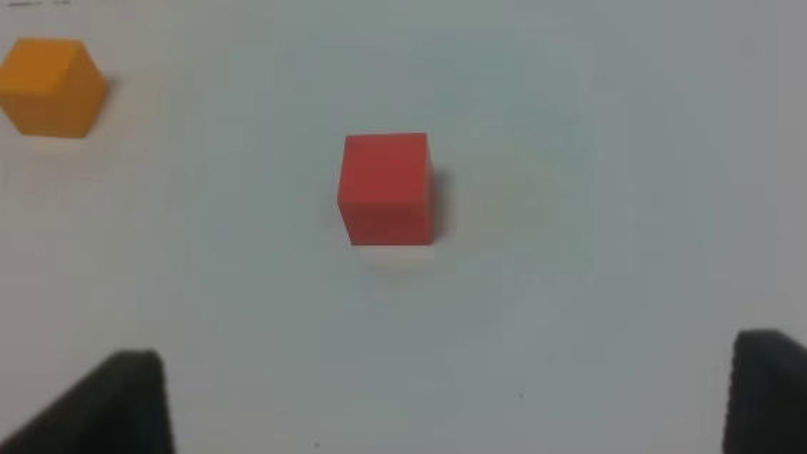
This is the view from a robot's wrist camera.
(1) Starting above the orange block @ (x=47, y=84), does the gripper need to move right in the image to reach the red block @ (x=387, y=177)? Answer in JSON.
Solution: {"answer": "yes"}
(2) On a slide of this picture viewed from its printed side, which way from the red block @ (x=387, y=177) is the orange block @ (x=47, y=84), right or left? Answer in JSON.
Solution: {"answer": "left"}
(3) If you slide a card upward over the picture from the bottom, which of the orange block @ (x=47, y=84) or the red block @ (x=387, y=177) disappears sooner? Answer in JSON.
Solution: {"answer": "the red block"}
